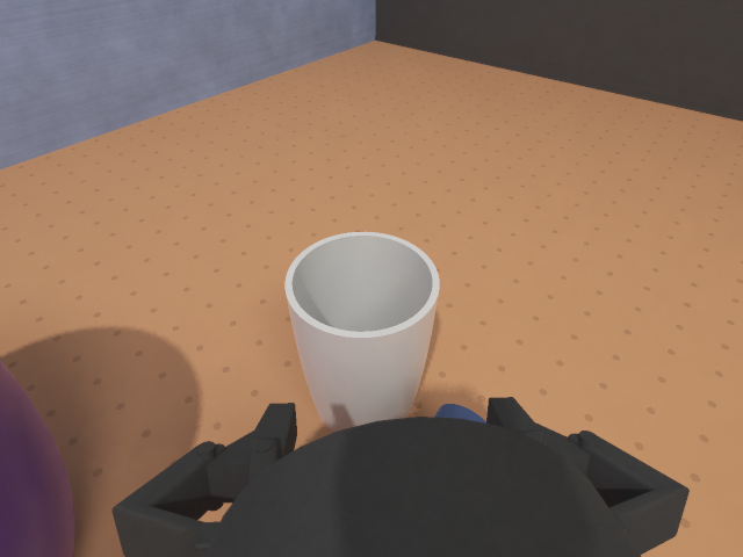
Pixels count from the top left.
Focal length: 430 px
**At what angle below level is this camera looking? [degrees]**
43 degrees

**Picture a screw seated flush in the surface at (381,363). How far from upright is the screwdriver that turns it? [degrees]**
89 degrees

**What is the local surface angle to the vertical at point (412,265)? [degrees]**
0 degrees

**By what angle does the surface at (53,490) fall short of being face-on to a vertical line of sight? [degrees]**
82 degrees

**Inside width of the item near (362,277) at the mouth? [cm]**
6.6 cm

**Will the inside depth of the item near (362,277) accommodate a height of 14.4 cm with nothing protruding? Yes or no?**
no

